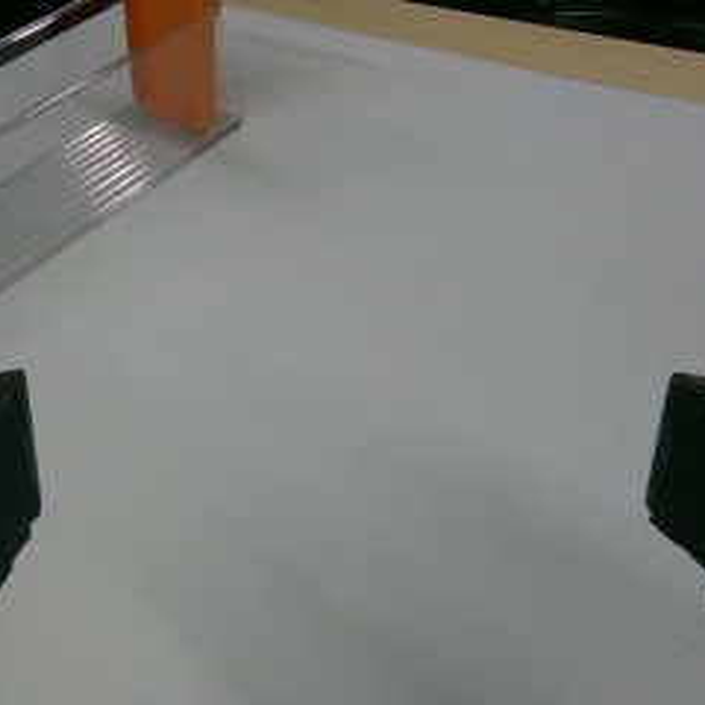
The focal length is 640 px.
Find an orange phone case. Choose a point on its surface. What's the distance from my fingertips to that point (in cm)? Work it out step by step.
Where the fingertips would meet: at (334, 388), depth ~ 11.2 cm
Orange phone case: at (168, 60), depth ~ 35.6 cm
Ahead = object depth - fingertip depth = 35.6 - 11.2 = 24.4 cm
Right of the fingertips ~ -7.3 cm
Down from the fingertips ~ -17.0 cm
Distance = sqrt(ahead**2 + right**2 + down**2) = sqrt(24.4**2 + (-7.3)**2 + (-17.0)**2) = 30.6 cm
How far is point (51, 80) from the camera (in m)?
0.442
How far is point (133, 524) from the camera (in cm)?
23.4
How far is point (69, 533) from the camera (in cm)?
23.6
